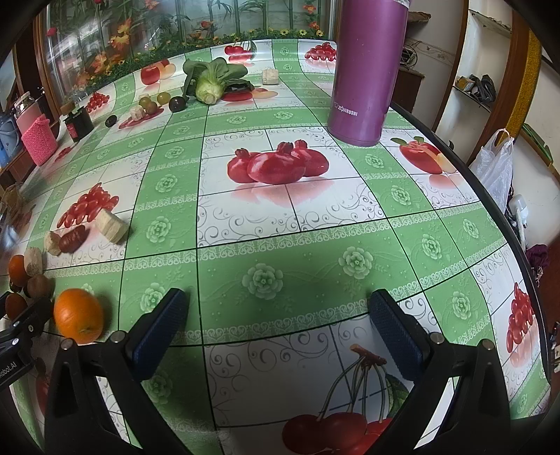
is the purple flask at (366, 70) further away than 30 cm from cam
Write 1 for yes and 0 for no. 0
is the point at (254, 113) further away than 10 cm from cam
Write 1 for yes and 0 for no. 1
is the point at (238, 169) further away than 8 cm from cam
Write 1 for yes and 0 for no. 1
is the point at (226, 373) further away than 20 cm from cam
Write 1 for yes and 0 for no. 0
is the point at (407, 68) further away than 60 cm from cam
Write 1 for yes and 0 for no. 1
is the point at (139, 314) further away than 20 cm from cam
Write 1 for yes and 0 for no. 0
